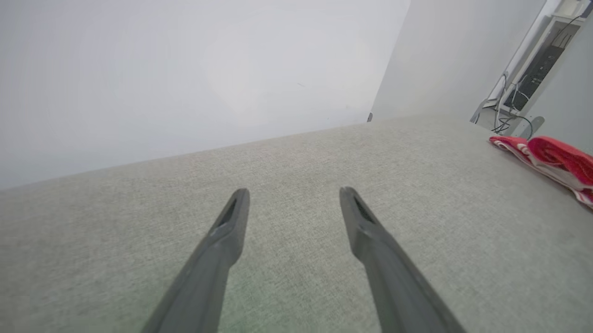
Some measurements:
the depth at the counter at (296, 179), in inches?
9.4 in.
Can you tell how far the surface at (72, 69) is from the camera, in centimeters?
28.8 cm.
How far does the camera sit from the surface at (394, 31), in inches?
22.2 in.
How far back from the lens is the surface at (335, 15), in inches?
17.8 in.
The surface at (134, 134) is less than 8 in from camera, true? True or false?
False.
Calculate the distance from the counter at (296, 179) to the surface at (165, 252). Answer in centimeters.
13.1 cm.
